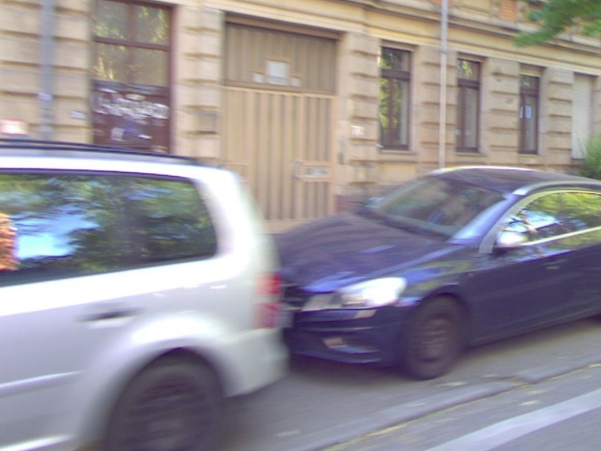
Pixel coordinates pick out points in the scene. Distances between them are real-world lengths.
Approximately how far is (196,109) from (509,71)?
23.8 feet

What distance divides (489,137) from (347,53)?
4.06m

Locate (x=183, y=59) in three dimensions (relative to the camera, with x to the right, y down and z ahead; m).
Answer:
(-1.74, -2.45, 10.61)

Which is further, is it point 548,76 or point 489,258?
point 548,76

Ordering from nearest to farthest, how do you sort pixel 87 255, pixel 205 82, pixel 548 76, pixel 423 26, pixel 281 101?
pixel 87 255, pixel 205 82, pixel 281 101, pixel 423 26, pixel 548 76

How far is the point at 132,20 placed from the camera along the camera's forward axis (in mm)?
10450

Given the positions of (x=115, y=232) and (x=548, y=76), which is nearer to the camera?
(x=115, y=232)

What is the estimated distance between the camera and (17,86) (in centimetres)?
952

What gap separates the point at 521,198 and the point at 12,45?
23.1 feet

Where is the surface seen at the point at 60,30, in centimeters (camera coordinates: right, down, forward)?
(-321, -256, 970)

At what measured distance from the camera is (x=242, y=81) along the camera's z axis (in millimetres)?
11401

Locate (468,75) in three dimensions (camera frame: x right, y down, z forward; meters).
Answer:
(3.86, -3.31, 15.04)

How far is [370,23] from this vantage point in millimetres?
12290

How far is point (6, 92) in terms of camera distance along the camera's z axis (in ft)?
31.2

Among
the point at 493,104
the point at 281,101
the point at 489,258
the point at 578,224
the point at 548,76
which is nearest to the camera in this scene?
the point at 489,258

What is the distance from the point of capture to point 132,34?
10474mm

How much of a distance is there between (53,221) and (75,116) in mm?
6984

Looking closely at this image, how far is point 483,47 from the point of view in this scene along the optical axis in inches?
543

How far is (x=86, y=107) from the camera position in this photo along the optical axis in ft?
32.7

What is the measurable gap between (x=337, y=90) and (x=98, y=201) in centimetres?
922

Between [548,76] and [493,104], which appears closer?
[493,104]

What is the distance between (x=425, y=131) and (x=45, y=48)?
6.86 meters

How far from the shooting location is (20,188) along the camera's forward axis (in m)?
3.34
